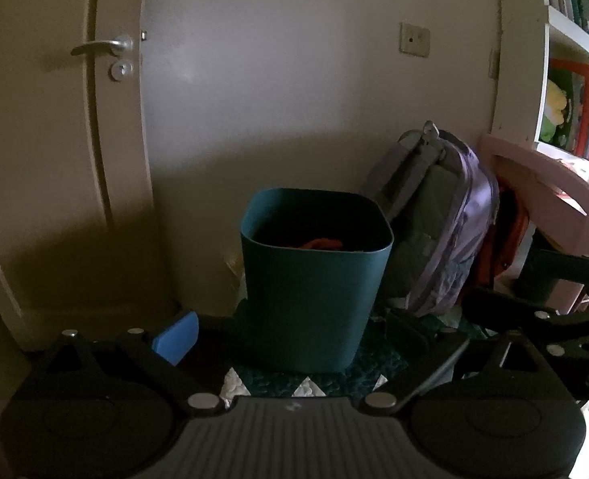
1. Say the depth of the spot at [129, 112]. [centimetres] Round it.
59 centimetres
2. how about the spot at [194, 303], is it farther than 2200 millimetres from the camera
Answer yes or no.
No
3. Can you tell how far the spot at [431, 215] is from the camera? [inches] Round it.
21 inches
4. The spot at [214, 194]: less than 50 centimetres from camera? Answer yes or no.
No
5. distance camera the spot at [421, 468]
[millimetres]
38 millimetres
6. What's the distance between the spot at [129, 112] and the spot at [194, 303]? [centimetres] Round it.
67 centimetres
